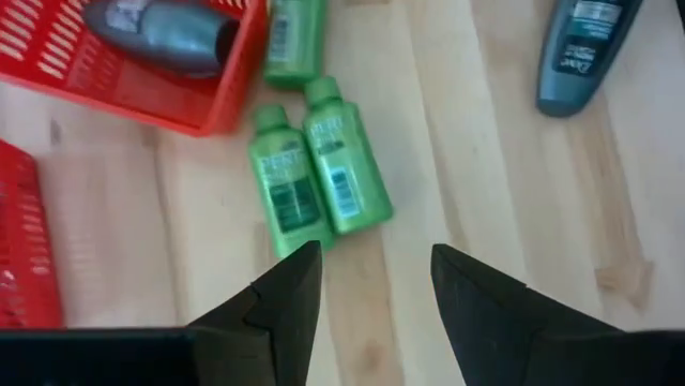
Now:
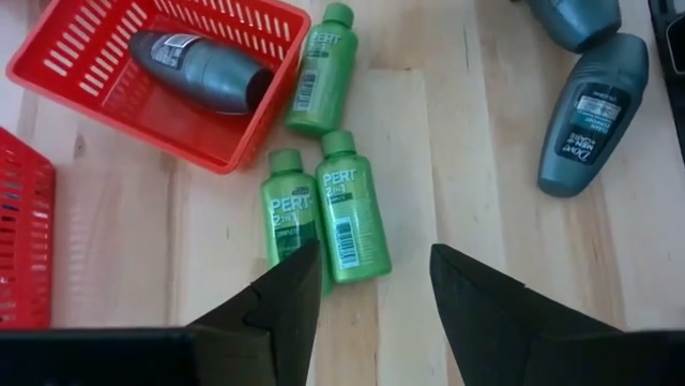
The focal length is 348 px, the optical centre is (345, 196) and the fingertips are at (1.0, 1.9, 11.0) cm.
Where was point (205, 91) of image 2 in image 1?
[172, 54]
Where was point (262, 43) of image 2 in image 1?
out of view
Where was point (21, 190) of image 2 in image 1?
[4, 186]
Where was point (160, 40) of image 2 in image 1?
[112, 3]
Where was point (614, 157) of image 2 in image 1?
[617, 64]
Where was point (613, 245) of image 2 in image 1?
[620, 160]
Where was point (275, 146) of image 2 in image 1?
[257, 104]
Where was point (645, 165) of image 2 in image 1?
[650, 70]
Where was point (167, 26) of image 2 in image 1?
out of view
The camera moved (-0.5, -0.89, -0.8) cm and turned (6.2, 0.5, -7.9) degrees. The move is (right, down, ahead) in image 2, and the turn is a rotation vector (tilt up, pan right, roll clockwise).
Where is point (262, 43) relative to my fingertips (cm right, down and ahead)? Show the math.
In image 1: out of view, so can't triangulate
Estimated depth ≈ 24.5 cm
Right of the camera = (x - centre x) * depth / focal length = (262 - 345) * 24.5 / 348 = -5.8 cm
Down from the camera = (y - centre y) * depth / focal length = (43 - 196) * 24.5 / 348 = -10.8 cm
Offset = (right, down, depth) - fingertips = (-5.8, -10.8, 24.5) - (1.0, 1.9, 11.0) = (-6.8, -12.7, 13.5) cm
Would the fingertips close on that exact spot? no
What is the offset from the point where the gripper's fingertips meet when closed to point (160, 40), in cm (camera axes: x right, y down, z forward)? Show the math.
In image 1: (112, 3)
Lens distortion: small
Corrected for the turn = (112, 3) rotated by (-6.2, -0.5, 7.9) degrees = (146, 21)
Disparity in y = 21 - 40 = -19 px
Pixels from centre = 21 - 196 = -175 px
Depth = (focal length * move down - pixels from centre * move ahead) / disparity = (348 * (-0.89) - (-175) * (-0.8)) / (-19) = (-309.72 - 140) / (-19) = -449.72 / (-19) = 23.7 cm
Right of the camera ≈ -12.8 cm
Down from the camera ≈ -10.8 cm
Offset = (right, down, depth) - fingertips = (-12.8, -10.8, 23.7) - (1.0, 1.9, 11.0) = (-13.8, -12.7, 12.7) cm
Would the fingertips close on that exact spot? no
